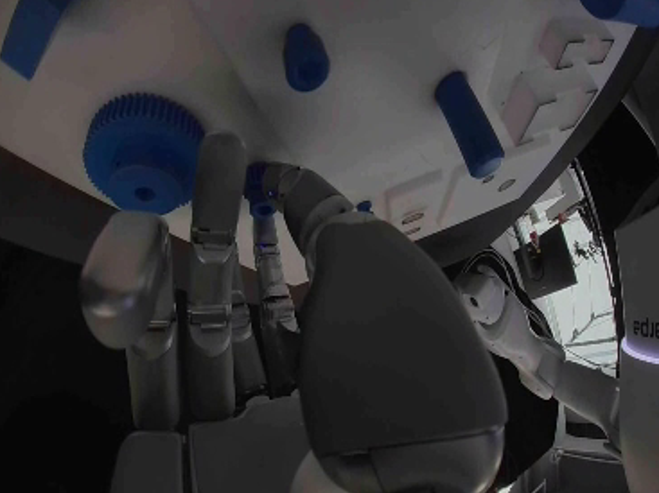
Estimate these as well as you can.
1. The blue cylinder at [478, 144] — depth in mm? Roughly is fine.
Approximately 77 mm.
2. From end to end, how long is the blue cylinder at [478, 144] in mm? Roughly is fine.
Probably 38 mm.
